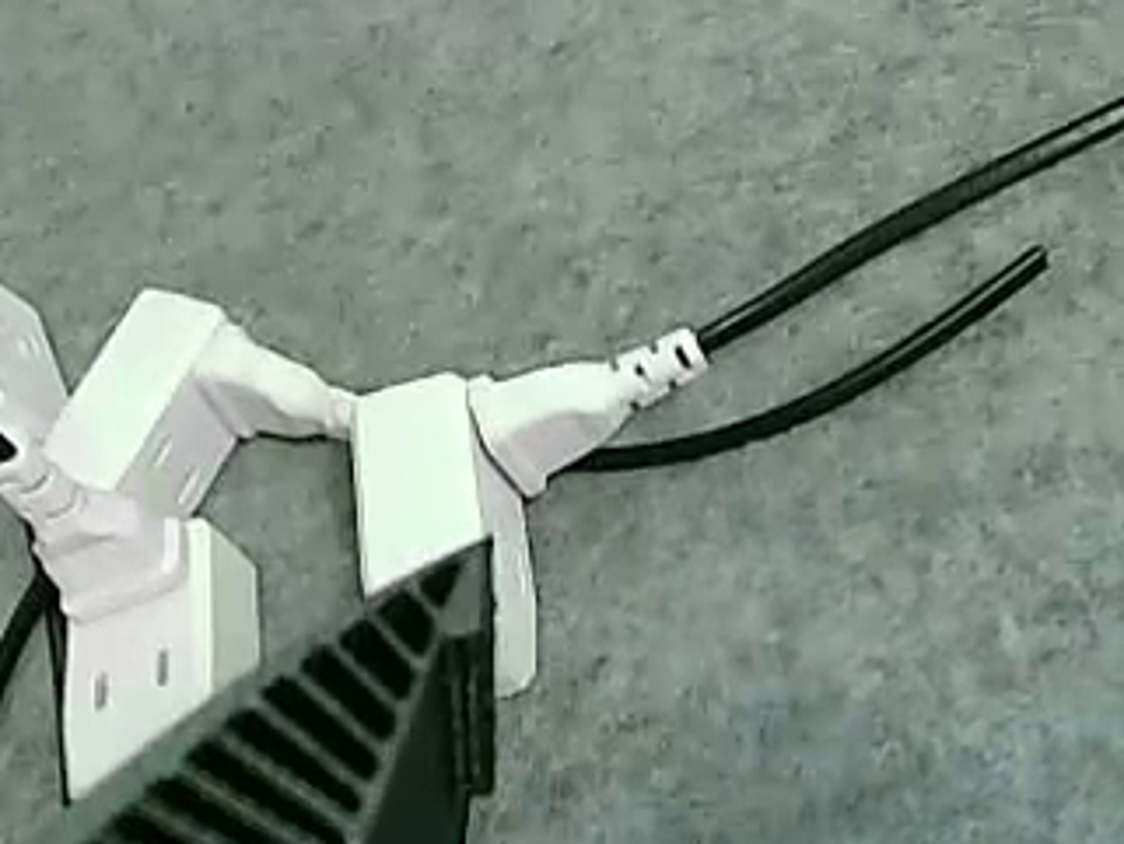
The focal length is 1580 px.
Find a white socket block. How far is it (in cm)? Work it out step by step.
Pixel: (435, 499)
Edges: (358, 544), (522, 531)
Apparent size = √((522 − 358)² + (544 − 531)²) = 165 px
Actual size ≈ 2.7 cm
Depth = focal length × actual size / apparent size = 1580 × 2.7 / 165 = 25.9 cm
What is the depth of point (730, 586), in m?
0.25
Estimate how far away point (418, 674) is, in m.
0.12
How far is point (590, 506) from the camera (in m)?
0.27
